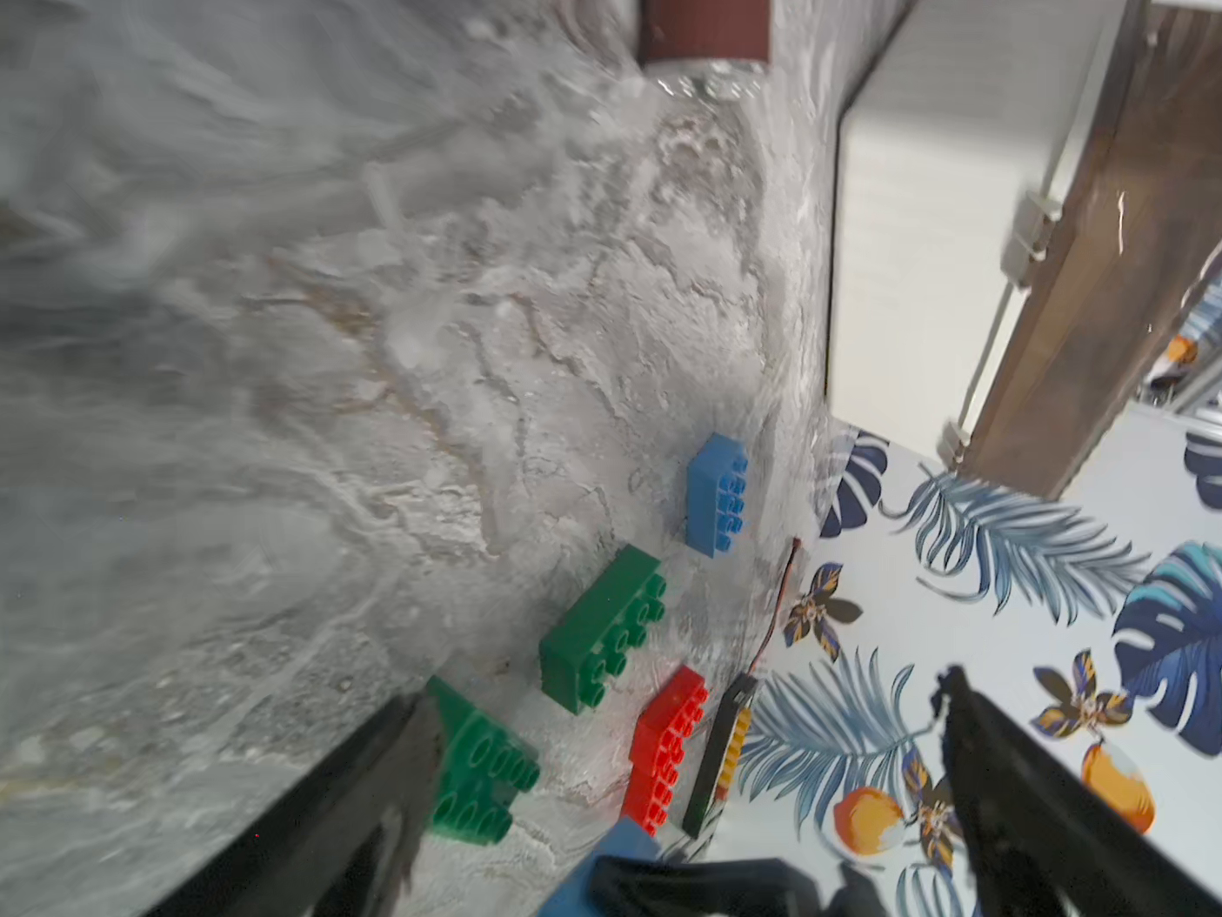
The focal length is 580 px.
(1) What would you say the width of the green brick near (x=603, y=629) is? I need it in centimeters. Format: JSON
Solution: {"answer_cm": 3.1}
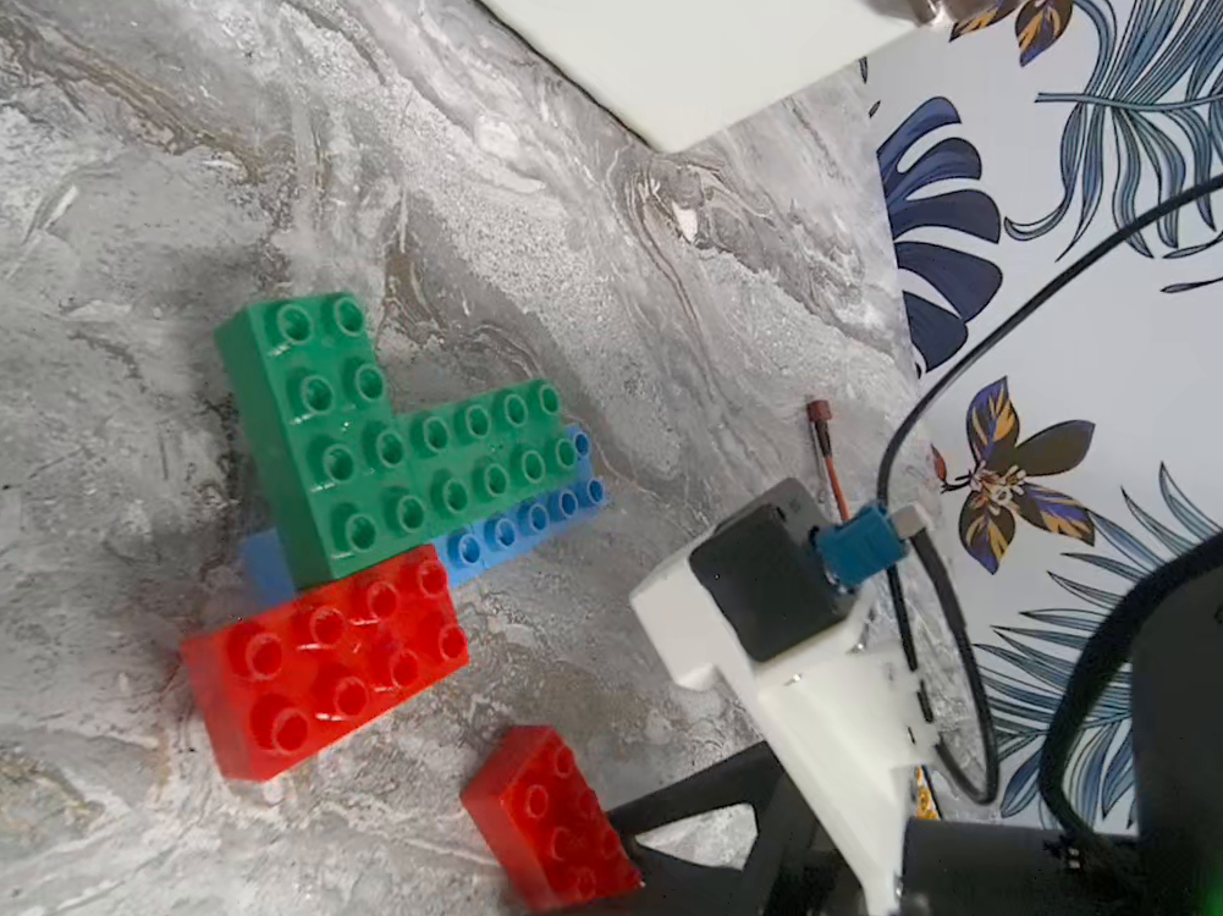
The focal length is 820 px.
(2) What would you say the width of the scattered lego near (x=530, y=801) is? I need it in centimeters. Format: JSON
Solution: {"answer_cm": 3.6}
